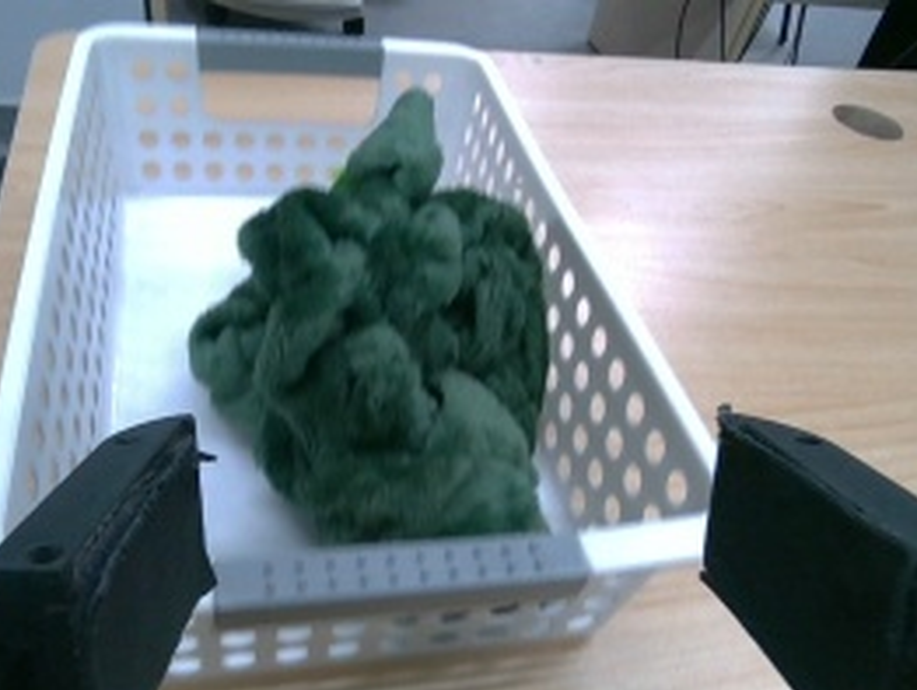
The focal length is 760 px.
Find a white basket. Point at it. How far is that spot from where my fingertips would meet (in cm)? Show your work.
Where the fingertips would meet: pixel (443, 471), depth ≈ 11.4 cm
White basket: pixel (169, 166), depth ≈ 34.6 cm
Ahead = object depth - fingertip depth = 34.6 - 11.4 = 23.2 cm
Right of the fingertips ≈ -10.5 cm
Down from the fingertips ≈ -12.4 cm
Total distance = √(ahead² + right² + down²) = √(23.2² + (-10.5)² + (-12.4)²) = 28.3 cm
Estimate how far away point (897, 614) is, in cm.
6.9
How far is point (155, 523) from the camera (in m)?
0.083
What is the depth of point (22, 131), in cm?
38.6
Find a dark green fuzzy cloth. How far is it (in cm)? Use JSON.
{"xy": [369, 352], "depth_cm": 19.4}
